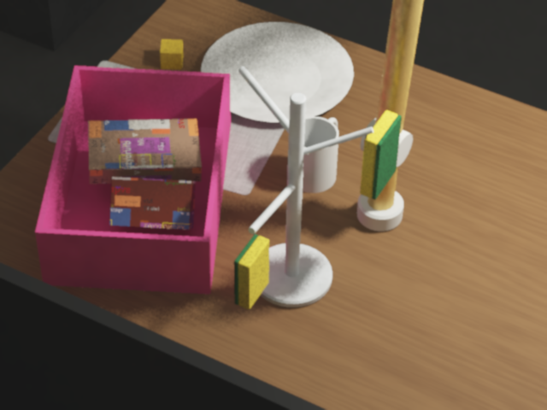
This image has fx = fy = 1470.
Across, is the box at pixel (152, 202) bigger than 0.04 m? Yes or no?
Yes

Checking: how far is the mug from my camera right now? In metres, please. Roughly is fine.
2.4

how far apart the mug at pixel (321, 160) and the sponge at pixel (380, 155)
In metres, please. Roughly is fine.
0.3

how far away is the sponge at pixel (380, 155) from the camera in this shot
In metres, please. Roughly is fine.
2.1

Guess how far the box at pixel (152, 202) is from the lens. In metres, please. Roughly is fine.
2.3

